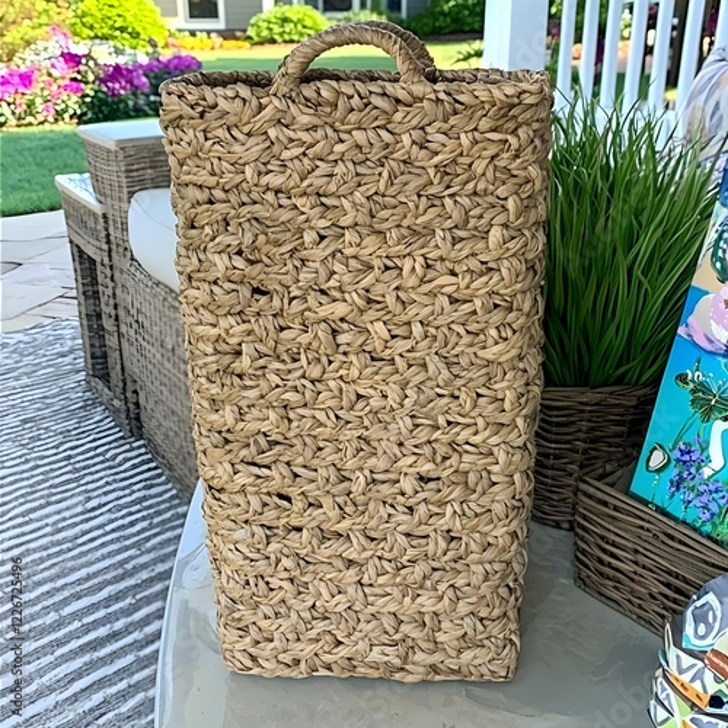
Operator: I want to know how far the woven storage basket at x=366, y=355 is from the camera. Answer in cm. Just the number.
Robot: 97.6
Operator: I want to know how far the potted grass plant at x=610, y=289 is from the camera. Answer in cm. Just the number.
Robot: 115.7
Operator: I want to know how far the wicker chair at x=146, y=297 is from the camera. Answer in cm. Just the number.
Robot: 217.7
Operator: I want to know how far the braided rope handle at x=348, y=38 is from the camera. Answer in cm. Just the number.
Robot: 95.8
